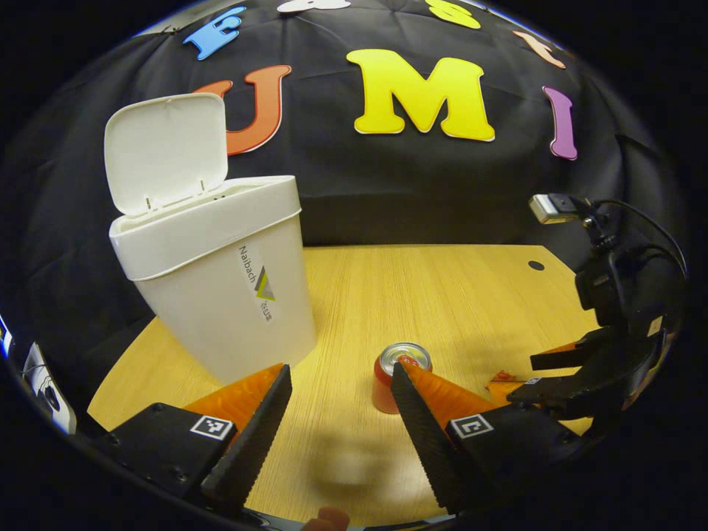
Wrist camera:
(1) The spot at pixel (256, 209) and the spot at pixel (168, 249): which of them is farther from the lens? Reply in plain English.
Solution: The spot at pixel (256, 209), it's more distant.
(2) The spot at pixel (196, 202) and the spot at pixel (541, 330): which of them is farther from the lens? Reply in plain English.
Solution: The spot at pixel (541, 330), it's more distant.
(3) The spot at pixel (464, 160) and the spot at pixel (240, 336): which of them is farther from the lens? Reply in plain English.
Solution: The spot at pixel (464, 160), it's more distant.
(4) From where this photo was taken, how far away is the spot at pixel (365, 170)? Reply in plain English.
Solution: 19.3 inches.
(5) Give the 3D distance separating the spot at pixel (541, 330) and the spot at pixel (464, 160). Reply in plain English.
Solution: 17.6 inches or so.
